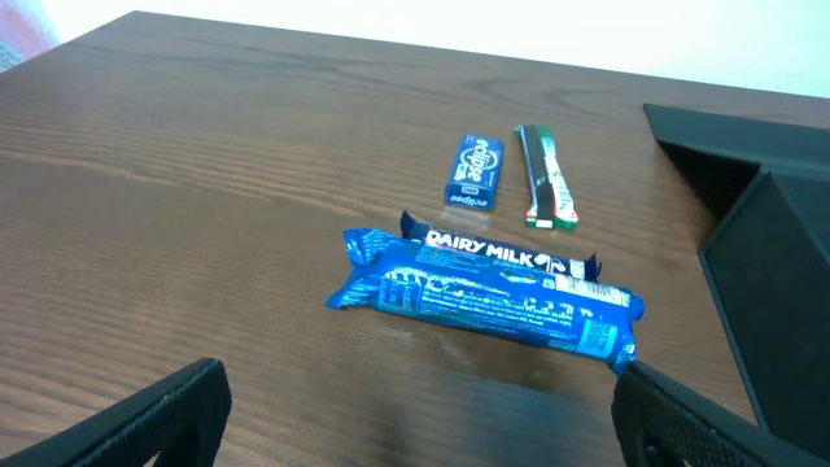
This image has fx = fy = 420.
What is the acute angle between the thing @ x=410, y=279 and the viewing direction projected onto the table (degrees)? 77 deg.
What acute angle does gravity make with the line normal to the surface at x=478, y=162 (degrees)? 4 deg.
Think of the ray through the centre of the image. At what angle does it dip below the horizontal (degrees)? 45 deg.
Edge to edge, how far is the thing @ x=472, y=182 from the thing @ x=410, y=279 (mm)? 89 mm.
